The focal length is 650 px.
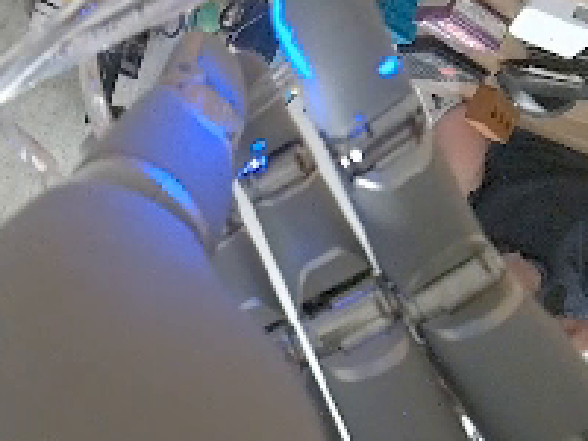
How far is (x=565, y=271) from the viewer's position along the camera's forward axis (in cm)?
144.0

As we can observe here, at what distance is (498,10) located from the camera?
883mm

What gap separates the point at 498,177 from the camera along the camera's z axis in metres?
1.451

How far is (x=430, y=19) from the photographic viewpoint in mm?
899

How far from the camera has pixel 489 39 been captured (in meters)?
0.906

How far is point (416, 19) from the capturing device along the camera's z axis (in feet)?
3.039
